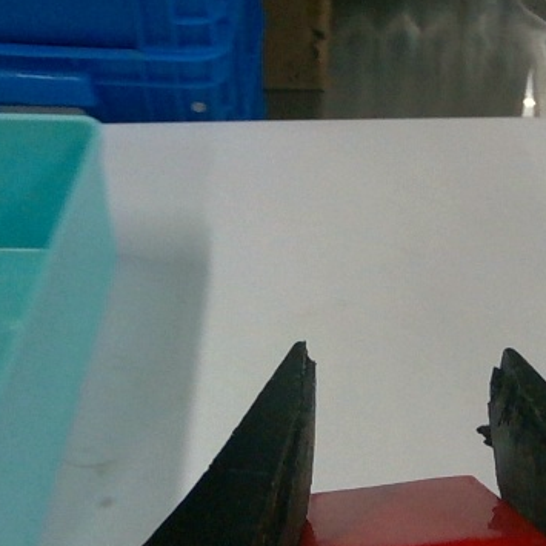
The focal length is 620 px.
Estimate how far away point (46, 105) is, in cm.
51.8
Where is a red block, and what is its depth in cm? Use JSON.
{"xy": [426, 532], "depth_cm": 7.6}
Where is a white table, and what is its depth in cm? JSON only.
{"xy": [489, 229], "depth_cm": 45.1}
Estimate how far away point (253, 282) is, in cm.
40.1
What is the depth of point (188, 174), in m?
0.47
